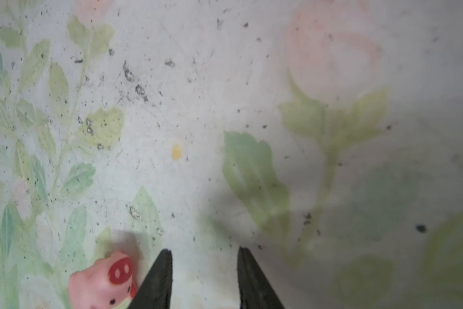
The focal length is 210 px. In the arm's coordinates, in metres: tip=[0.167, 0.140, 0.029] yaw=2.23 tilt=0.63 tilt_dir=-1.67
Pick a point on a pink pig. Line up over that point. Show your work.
Pink pig: pixel (100, 287)
Where the gripper would land: (221, 238)
Offset right in the image ≈ -0.060 m
Offset up in the image ≈ -0.027 m
Image right, in the arm's axes = (cos(yaw), sin(yaw)) = (cos(2.23), sin(2.23)) = (-0.612, 0.790)
Image up, in the arm's axes = (-sin(yaw), cos(yaw)) = (-0.790, -0.612)
Move = offset right × image right + offset up × image up = -0.060 × (-0.612, 0.790) + (-0.027) × (-0.790, -0.612) = (0.058, -0.031) m
Target = tip + move = (0.167, 0.140) + (0.058, -0.031) = (0.225, 0.109) m
Distance to move = √(0.058² + (-0.031)²) = 0.066 m
Lined up already (within 0.02 m)? 0.066 ≥ 0.02, so no
